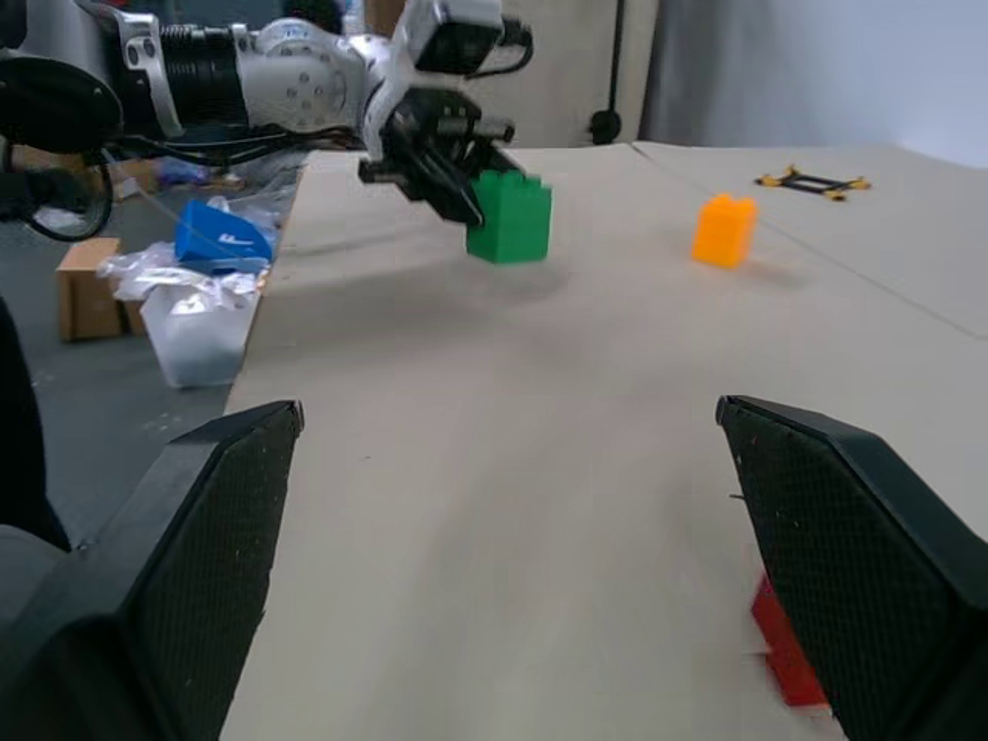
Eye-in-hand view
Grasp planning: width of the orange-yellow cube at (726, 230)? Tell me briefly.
Looks like 4.0 cm.
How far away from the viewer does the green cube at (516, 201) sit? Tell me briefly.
35.7 cm, roughly.
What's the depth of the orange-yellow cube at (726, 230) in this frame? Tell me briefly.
41.5 cm or so.
